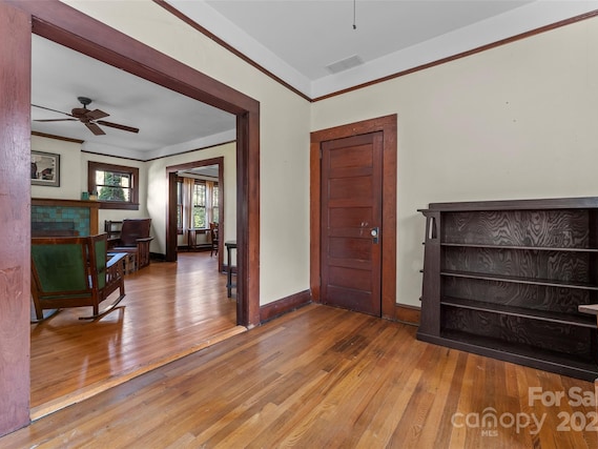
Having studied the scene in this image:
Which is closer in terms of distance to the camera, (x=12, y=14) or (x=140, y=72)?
(x=12, y=14)

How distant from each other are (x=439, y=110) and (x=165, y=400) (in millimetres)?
3324

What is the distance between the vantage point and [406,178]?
299cm

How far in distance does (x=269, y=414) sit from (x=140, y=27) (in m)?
2.67

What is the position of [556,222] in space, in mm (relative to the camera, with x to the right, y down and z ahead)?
(2072, -18, 2237)

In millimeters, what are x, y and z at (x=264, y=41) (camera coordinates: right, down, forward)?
(-354, -1876, 2871)

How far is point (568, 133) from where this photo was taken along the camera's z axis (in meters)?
2.24

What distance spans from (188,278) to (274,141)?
329cm

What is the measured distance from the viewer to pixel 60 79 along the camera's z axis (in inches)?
136

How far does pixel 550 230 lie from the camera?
7.41 ft

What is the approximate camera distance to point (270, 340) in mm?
2562

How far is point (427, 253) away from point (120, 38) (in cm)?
286

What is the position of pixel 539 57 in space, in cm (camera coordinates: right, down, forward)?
(203, -141, 234)

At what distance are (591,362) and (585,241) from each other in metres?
0.88

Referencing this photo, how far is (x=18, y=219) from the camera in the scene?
4.81 feet

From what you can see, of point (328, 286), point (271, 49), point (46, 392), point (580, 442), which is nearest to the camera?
point (580, 442)

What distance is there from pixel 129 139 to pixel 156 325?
16.4 feet

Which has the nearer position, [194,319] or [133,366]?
[133,366]

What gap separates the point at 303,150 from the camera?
3.59m

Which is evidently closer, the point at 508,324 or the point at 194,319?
the point at 508,324

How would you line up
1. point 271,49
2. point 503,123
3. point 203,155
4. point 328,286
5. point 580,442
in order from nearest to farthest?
point 580,442, point 503,123, point 271,49, point 328,286, point 203,155

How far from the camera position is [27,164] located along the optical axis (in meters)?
1.51

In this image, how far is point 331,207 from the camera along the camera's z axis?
3.54 metres
